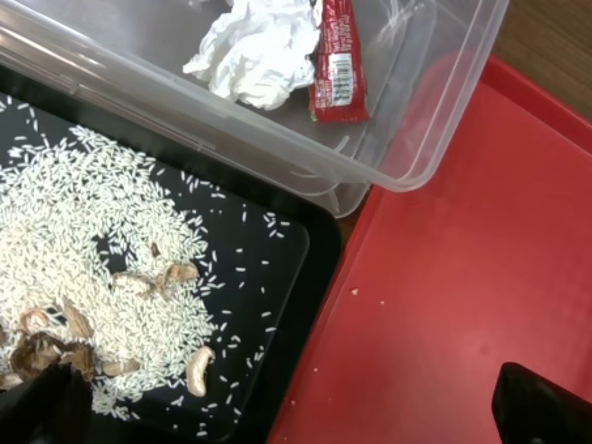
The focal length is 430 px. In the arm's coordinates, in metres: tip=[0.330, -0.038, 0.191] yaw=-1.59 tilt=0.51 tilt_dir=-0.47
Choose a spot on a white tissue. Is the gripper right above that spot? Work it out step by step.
White tissue: at (252, 63)
Going straight down, the gripper lands at: (219, 286)
Gap right in the picture ≈ 0.015 m
Gap up in the picture ≈ 0.141 m
Picture right, in the arm's axes = (cos(yaw), sin(yaw)) = (cos(-1.59), sin(-1.59)) = (-0.019, -1.000)
Picture up, in the arm's axes = (-sin(yaw), cos(yaw)) = (1.000, -0.019)
Move = gap right × picture right + gap up × picture up = 0.015 × (-0.019, -1.000) + 0.141 × (1.000, -0.019) = (0.141, -0.018) m
New position = tip + move = (0.330, -0.038) + (0.141, -0.018) = (0.471, -0.056) m
Length of the move = √(0.141² + (-0.018)²) = 0.142 m
Lined up (within 0.02 m)? 0.142 ≥ 0.02, so no
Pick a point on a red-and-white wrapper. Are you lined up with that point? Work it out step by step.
Red-and-white wrapper: at (339, 89)
Going straight down, the gripper lands at: (219, 286)
Gap right in the picture ≈ 0.073 m
Gap up in the picture ≈ 0.132 m
Picture right, in the arm's axes = (cos(yaw), sin(yaw)) = (cos(-1.59), sin(-1.59)) = (-0.019, -1.000)
Picture up, in the arm's axes = (-sin(yaw), cos(yaw)) = (1.000, -0.019)
Move = gap right × picture right + gap up × picture up = 0.073 × (-0.019, -1.000) + 0.132 × (1.000, -0.019) = (0.131, -0.076) m
New position = tip + move = (0.330, -0.038) + (0.131, -0.076) = (0.461, -0.114) m
Length of the move = √(0.131² + (-0.076)²) = 0.151 m
Lined up (within 0.02 m)? 0.151 ≥ 0.02, so no
